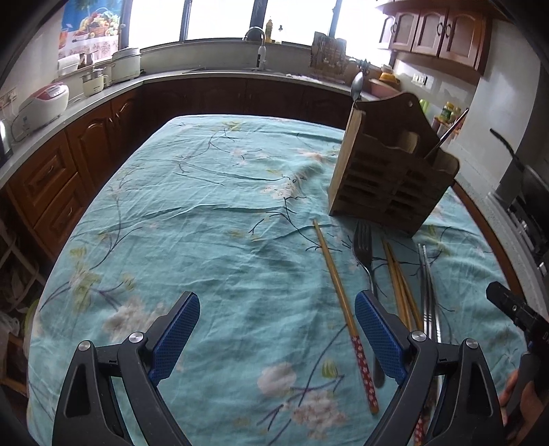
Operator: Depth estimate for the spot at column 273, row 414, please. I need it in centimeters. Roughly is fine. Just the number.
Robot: 13
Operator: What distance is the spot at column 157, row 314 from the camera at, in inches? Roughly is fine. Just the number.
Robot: 7
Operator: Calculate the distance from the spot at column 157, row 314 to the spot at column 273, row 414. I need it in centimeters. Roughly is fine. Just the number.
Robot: 14
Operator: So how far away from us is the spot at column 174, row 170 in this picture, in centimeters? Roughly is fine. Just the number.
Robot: 31
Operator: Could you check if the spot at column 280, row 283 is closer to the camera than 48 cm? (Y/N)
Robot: Y
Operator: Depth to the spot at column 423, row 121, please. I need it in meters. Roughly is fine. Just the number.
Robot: 0.22
